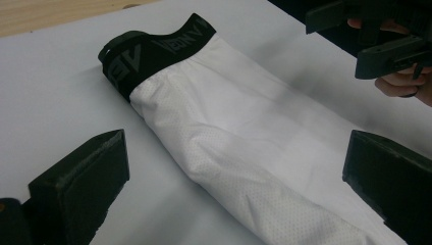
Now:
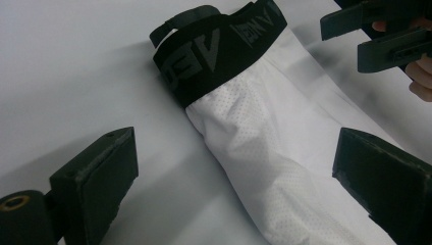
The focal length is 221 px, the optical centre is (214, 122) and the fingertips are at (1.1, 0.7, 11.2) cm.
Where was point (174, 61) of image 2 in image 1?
[112, 70]
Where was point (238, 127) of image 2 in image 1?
[157, 104]
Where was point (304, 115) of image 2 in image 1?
[231, 96]
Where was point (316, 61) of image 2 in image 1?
[246, 57]
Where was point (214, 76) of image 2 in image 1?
[139, 74]
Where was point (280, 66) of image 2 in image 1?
[208, 64]
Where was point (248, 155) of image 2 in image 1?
[168, 122]
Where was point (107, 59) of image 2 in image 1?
[73, 80]
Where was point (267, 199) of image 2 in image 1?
[185, 149]
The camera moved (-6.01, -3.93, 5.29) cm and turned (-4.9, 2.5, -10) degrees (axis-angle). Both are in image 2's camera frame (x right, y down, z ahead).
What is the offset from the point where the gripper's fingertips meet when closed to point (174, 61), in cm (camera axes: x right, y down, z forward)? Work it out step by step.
Match in image 1: (112, 70)
Lens distortion: small
Corrected for the turn = (112, 70) rotated by (4.9, -2.5, 10) degrees = (110, 30)
Parallax in x = 110 - 174 = -64 px
Pixels from centre = 110 - 214 = -104 px
Depth = (focal length * move right - pixels from centre * move ahead) / parallax = (221 * (-6.01) - (-104) * 5.29) / (-64) = (-1328.21 - (-550.16)) / (-64) = -778.05 / (-64) = 12.2 cm
Right of the camera = (x - centre x) * depth / focal length = (174 - 214) * 12.2 / 221 = -2.2 cm
Down from the camera = (y - centre y) * depth / focal length = (61 - 122) * 12.2 / 221 = -3.4 cm
From the fingertips = (right, down, depth) - fingertips = (-2.2, -3.4, 12.2) - (1.1, 0.7, 11.2) = (-3.3, -4.1, 1.0) cm
If I closed now, would that point be between the fingertips? no
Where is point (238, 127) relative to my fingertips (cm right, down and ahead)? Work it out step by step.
Match in image 1: (157, 104)
Lens distortion: small
Corrected for the turn = (157, 104) rotated by (4.9, -2.5, 10) degrees = (152, 74)
Parallax in x = 152 - 238 = -86 px
Pixels from centre = 152 - 214 = -62 px
Depth = (focal length * move right - pixels from centre * move ahead) / parallax = (221 * (-6.01) - (-62) * 5.29) / (-86) = (-1328.21 - (-327.98)) / (-86) = -1000.23 / (-86) = 11.6 cm
Right of the camera = (x - centre x) * depth / focal length = (238 - 214) * 11.6 / 221 = 1.3 cm
Down from the camera = (y - centre y) * depth / focal length = (127 - 122) * 11.6 / 221 = 0.3 cm
From the fingertips = (right, down, depth) - fingertips = (1.3, 0.3, 11.6) - (1.1, 0.7, 11.2) = (0.2, -0.4, 0.4) cm
If I closed now, would that point be between the fingertips? yes
